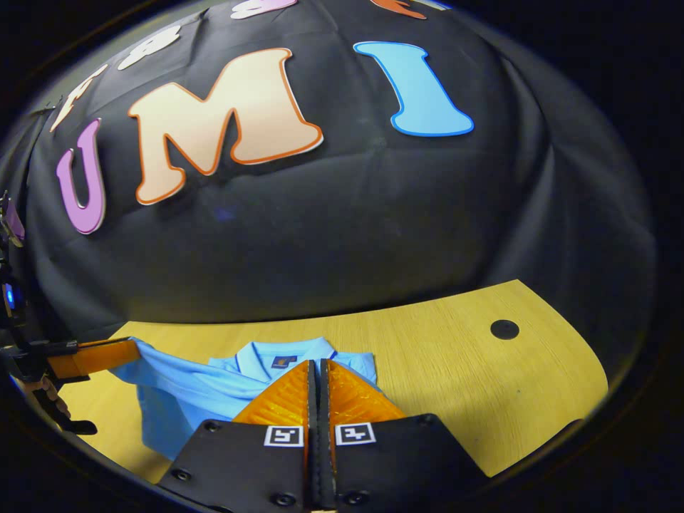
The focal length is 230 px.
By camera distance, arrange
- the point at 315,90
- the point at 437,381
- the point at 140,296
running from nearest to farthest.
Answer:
the point at 437,381 < the point at 315,90 < the point at 140,296

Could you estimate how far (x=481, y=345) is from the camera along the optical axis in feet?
0.948

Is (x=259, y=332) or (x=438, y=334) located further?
(x=259, y=332)

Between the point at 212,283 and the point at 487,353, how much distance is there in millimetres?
510

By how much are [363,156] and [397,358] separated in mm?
355

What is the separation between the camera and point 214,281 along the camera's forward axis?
38.8 centimetres

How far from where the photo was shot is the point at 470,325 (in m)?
0.337

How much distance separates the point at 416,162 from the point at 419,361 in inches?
13.88

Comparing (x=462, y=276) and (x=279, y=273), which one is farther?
(x=462, y=276)

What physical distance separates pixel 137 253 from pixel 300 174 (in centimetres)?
38.1

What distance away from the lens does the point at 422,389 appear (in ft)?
0.794

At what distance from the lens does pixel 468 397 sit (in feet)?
0.675

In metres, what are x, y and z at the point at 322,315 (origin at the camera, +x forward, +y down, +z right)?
(0.443, 0.136, -0.038)

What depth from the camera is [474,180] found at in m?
0.352

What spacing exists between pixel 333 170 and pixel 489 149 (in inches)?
12.56

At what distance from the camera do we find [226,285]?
0.394 meters

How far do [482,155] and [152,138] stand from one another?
613 millimetres

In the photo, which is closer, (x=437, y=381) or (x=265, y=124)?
(x=437, y=381)

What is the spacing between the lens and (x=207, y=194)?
1.038ft

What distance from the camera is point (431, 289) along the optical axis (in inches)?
17.37

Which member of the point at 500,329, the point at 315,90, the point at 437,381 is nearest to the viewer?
the point at 437,381

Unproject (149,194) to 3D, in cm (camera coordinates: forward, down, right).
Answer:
(28.7, -13.3, -34.4)

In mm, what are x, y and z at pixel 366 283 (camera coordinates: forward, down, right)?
(416, 56, 46)
